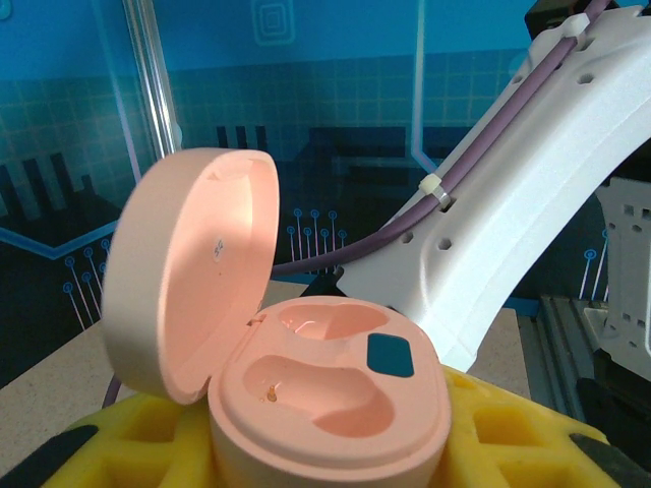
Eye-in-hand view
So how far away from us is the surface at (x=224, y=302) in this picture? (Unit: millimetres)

84 mm.

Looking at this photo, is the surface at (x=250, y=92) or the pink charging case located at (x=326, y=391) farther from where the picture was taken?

The surface at (x=250, y=92).

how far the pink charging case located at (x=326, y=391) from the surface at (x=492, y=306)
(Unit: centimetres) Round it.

13 cm.

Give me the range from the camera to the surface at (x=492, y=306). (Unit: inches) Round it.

7 in.

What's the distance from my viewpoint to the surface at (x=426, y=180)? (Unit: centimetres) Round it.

17 cm.

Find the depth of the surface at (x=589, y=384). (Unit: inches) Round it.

19 in.

